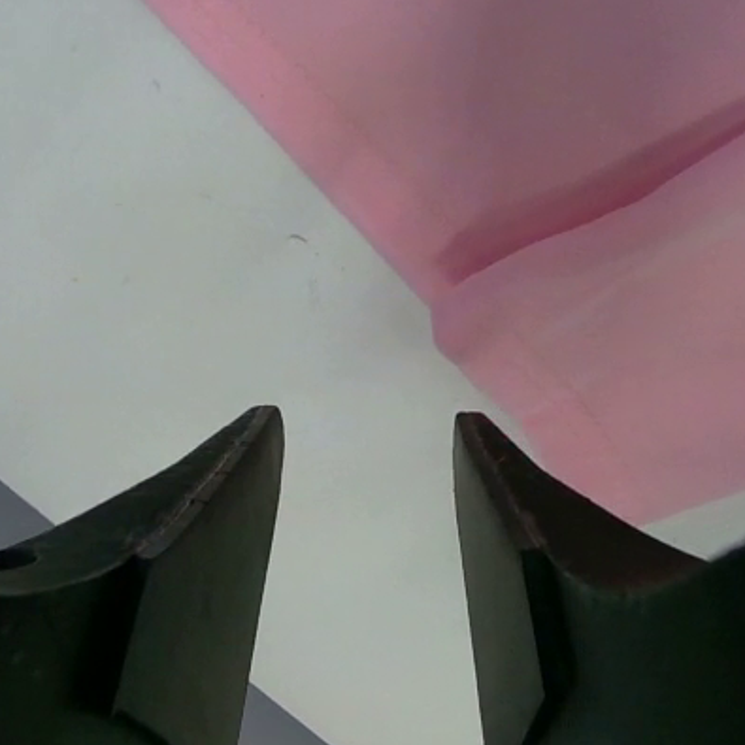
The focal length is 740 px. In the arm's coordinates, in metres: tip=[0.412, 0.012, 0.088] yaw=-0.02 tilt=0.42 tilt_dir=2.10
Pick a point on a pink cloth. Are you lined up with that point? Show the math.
Pink cloth: pixel (668, 131)
Spot straight below the gripper: (429, 281)
Gap right in the picture: about 0.056 m
Gap up in the picture: about 0.047 m
Picture right, in the arm's axes = (cos(yaw), sin(yaw)) = (cos(-0.02), sin(-0.02)) = (1.000, -0.020)
Picture up, in the arm's axes = (-sin(yaw), cos(yaw)) = (0.020, 1.000)
Move = gap right * picture right + gap up * picture up = 0.056 * (1.000, -0.020) + 0.047 * (0.020, 1.000) = (0.057, 0.046) m
Goal = tip + move = (0.412, 0.012) + (0.057, 0.046) = (0.469, 0.058) m
Length of the move = sqrt(0.057^2 + 0.046^2) = 0.073 m
Lined up (within 0.02 m)? 0.073 >= 0.02, so no
